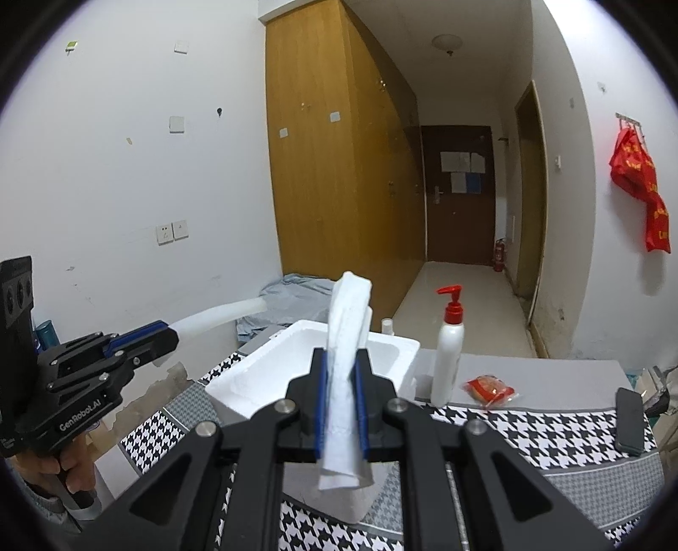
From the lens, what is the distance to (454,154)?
3.048 meters

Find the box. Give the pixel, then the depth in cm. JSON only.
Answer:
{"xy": [237, 381], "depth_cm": 25.2}

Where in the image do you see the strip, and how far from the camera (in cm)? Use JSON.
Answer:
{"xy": [220, 316], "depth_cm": 18.6}

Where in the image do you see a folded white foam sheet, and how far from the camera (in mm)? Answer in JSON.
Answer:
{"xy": [349, 304], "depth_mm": 140}

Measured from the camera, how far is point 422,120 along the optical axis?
3.055 m

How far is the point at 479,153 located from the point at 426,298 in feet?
7.426

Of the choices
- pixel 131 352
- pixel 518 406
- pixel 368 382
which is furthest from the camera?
pixel 518 406

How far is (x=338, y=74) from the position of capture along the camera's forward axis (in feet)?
3.635

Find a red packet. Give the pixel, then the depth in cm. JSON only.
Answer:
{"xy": [489, 390], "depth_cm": 35.7}

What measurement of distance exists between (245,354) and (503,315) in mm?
2289

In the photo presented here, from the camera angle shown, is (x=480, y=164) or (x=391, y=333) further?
(x=480, y=164)

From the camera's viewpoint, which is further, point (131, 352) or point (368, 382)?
point (131, 352)

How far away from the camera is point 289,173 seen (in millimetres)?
1481

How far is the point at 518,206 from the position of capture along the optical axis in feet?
7.374

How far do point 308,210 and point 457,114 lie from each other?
300.9 cm

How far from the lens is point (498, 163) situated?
2.798 metres

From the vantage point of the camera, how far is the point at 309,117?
128.5 centimetres

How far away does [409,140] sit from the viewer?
2.486 meters

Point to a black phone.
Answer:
(631, 419)

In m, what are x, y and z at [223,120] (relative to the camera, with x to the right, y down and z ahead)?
(-0.640, -0.933, 1.112)

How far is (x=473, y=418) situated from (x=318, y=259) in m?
1.376

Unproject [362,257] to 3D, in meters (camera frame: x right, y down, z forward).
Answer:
(0.133, -0.182, 1.495)

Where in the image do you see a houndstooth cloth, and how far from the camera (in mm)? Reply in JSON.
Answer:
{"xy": [530, 427], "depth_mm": 279}
